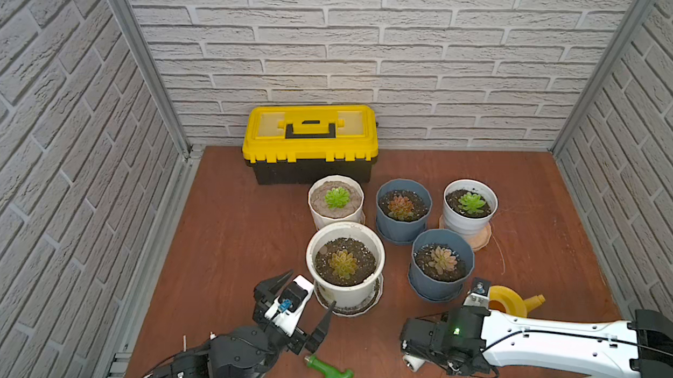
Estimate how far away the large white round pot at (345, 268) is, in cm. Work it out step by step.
Opposite edges: (345, 220), (345, 316)
Real span ~ 22.6 cm
Span in pixels = 316 - 220 = 96 px
Focal length ~ 390 px
Depth = focal length * real span / span in pixels = 390 * 22.6 / 96 = 91.8 cm
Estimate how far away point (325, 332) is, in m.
0.611
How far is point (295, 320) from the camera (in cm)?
59.6
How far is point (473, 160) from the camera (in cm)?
121.6
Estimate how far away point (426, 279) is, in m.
0.825
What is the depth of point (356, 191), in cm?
98.8
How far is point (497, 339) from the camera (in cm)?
53.1
